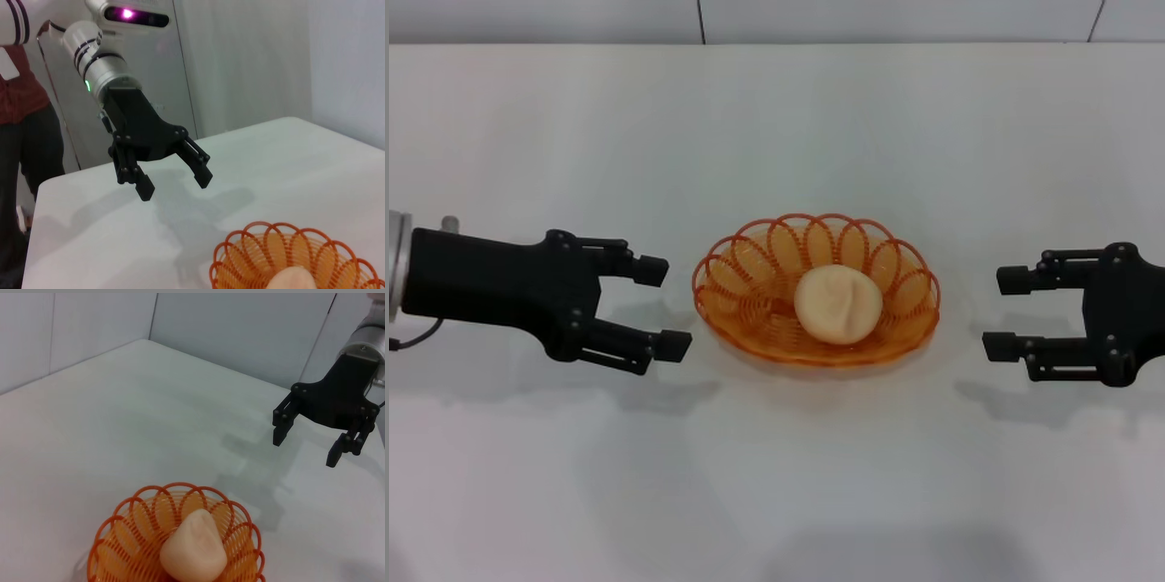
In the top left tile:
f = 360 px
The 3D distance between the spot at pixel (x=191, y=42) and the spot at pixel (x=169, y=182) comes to 124.4 cm.
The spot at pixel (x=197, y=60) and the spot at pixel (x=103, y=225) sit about 130.8 cm from each other.
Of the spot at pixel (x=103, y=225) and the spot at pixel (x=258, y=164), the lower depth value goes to the spot at pixel (x=103, y=225).
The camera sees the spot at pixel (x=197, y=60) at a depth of 174.9 cm.
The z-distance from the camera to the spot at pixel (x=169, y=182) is 67.0 cm.
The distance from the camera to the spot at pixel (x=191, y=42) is 177.7 cm.
